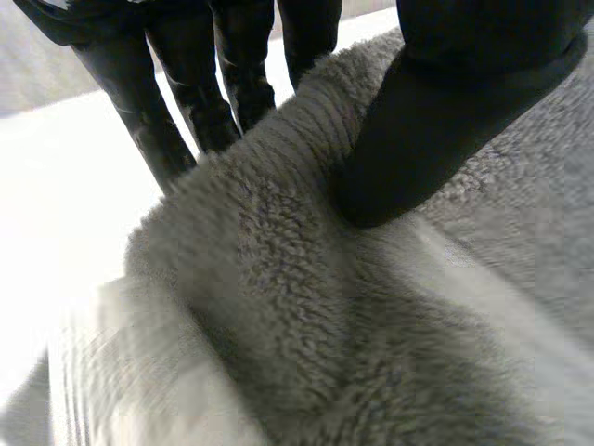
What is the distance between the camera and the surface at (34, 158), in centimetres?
about 41.6 centimetres
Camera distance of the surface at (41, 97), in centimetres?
about 56.3 centimetres
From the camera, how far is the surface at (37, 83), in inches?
about 21.8 inches
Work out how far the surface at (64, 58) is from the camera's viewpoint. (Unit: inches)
about 21.5 inches
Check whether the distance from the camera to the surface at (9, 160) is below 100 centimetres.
yes
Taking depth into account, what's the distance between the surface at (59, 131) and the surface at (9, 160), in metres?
about 0.070 metres
